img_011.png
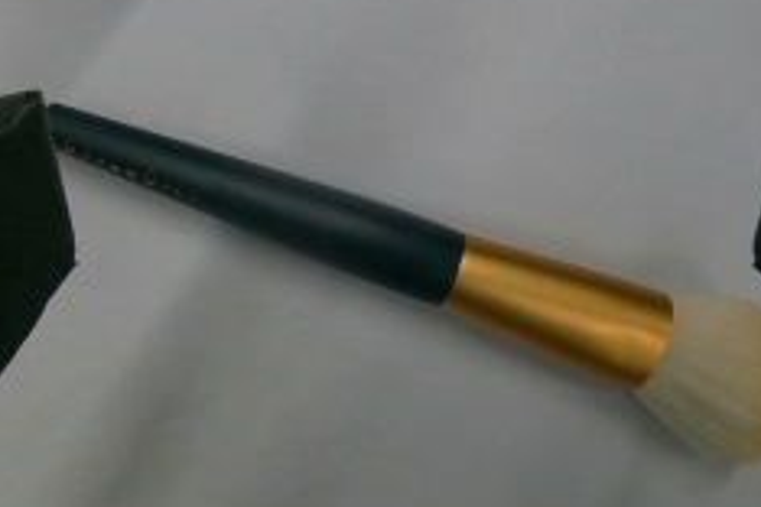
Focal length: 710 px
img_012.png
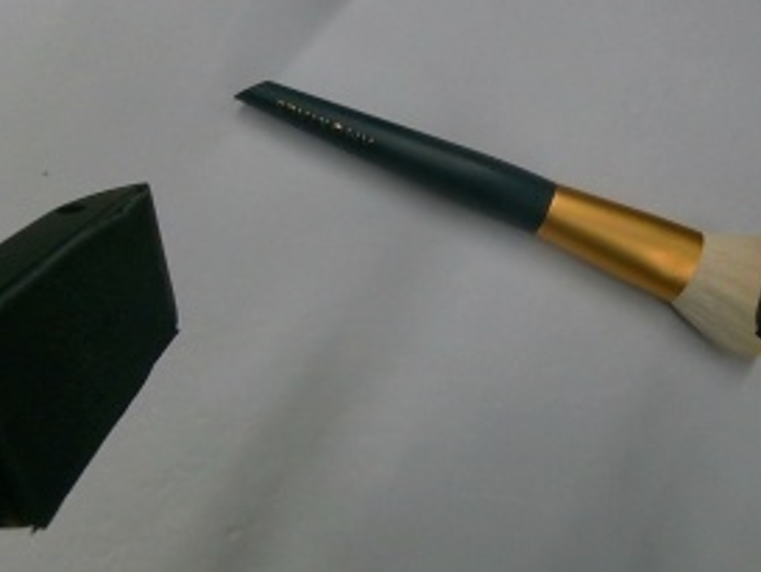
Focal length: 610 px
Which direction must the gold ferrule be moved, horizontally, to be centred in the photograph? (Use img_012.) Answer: left
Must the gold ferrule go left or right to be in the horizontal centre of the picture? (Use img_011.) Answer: left
